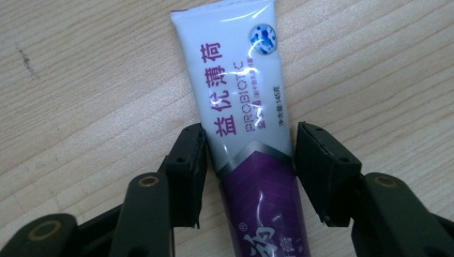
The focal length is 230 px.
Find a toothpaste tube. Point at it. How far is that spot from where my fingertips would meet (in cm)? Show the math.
Where the fingertips would meet: pixel (247, 144), depth ≈ 11.4 cm
Toothpaste tube: pixel (243, 107), depth ≈ 8.2 cm
Ahead = object depth − fingertip depth = 8.2 − 11.4 = -3.2 cm
Right of the fingertips ≈ -0.4 cm
Down from the fingertips ≈ -1.5 cm
Total distance = √(ahead² + right² + down²) = √((-3.2)² + (-0.4)² + (-1.5)²) = 3.6 cm
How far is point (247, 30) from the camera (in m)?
0.082
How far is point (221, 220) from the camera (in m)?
0.116
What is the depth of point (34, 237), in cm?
5.1
